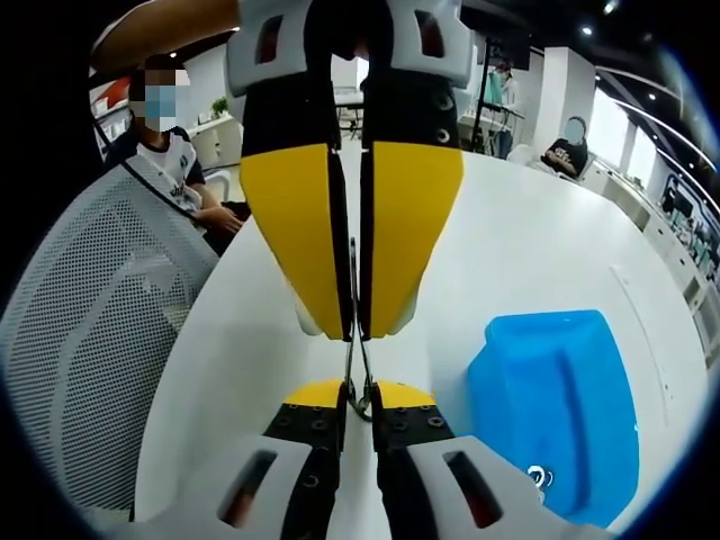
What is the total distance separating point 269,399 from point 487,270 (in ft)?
0.738

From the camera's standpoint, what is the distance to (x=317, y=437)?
0.061m

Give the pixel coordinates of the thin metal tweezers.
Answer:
(357, 377)

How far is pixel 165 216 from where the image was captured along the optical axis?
0.173m

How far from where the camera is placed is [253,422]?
119 millimetres

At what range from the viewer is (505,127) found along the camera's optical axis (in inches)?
60.48

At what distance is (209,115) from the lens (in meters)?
2.387

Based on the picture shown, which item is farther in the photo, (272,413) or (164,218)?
(164,218)

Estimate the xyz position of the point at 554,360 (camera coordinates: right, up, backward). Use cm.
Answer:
(15.9, -7.1, -14.0)

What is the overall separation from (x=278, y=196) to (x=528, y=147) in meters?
2.200

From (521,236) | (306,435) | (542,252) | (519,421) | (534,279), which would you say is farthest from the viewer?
(521,236)

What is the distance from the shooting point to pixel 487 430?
0.100 metres

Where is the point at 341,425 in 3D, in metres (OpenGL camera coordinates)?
(-0.008, -0.057, -0.076)

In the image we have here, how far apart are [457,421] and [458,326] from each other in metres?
0.075

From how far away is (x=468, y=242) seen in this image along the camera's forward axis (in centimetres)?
25.2

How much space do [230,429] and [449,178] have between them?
0.569ft

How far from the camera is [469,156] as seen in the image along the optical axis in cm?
51.7
